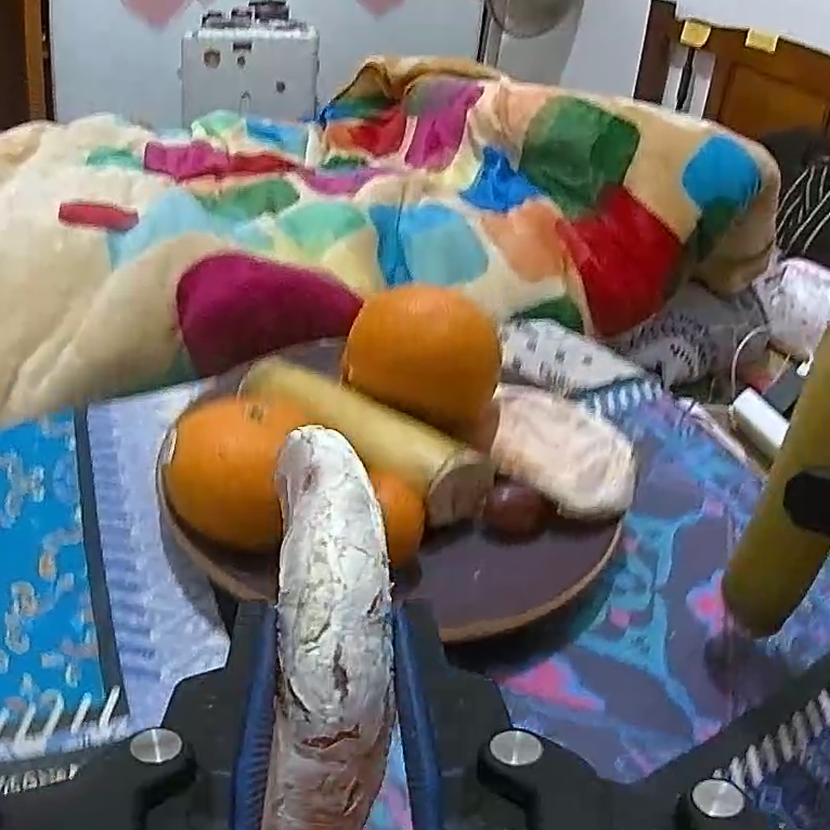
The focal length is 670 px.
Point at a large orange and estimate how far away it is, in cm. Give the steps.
Location: (424, 351)
Opposite edges: (356, 320), (498, 381)
Size in pixels = √((498 − 356)² + (381 − 320)²) = 155 px
Physical size ≈ 6.5 cm
Depth = focal length × physical size / size in pixels = 670 × 6.5 / 155 = 28.1 cm
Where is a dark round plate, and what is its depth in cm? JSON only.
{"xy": [484, 586], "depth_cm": 23.7}
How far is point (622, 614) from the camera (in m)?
0.24
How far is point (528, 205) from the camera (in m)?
0.67
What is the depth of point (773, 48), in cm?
103.4
